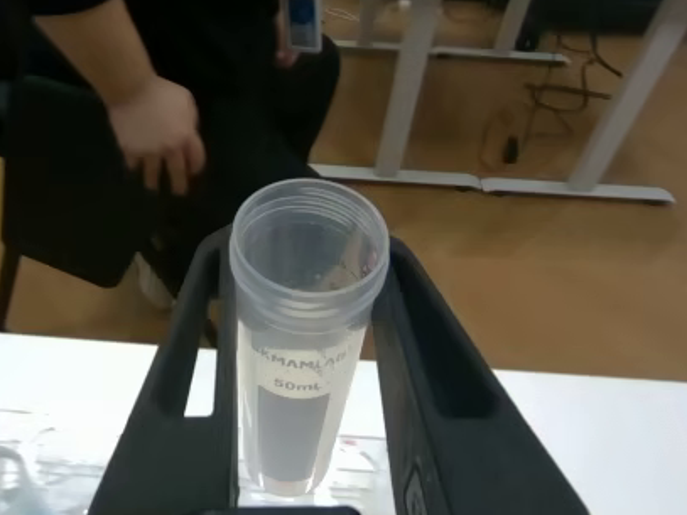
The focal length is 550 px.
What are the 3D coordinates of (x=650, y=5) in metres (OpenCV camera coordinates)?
(1.355, -1.126, 2.706)

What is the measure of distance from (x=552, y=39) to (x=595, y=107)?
616 mm

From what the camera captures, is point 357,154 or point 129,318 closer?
point 129,318

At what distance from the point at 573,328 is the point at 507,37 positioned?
1512 mm

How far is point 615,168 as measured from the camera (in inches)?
77.28

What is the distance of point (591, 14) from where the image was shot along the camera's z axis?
273.5 centimetres

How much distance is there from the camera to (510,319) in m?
1.41

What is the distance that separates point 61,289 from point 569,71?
2.19 meters

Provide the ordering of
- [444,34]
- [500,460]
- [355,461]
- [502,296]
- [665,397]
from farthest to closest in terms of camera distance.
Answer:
[444,34] → [502,296] → [665,397] → [355,461] → [500,460]

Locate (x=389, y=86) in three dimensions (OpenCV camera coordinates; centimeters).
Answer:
(16.8, -66.3, 219.5)

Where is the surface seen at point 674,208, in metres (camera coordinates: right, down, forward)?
(0.995, -0.147, 1.841)

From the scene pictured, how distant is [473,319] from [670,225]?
78.5 cm

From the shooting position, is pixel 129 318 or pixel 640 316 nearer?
pixel 129 318

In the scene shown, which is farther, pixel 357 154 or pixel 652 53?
pixel 357 154

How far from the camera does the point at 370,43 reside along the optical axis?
244.0 cm

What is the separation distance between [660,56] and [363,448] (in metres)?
1.54

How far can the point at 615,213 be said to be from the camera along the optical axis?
1.78 m

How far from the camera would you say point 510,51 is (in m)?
2.49

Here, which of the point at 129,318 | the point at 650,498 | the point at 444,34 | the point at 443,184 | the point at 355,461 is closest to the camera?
the point at 355,461

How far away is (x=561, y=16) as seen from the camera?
2.75m

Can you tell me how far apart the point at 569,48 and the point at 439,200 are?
1.39 meters

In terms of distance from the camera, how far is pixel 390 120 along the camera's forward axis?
1.59 metres

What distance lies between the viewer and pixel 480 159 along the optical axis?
1908 mm
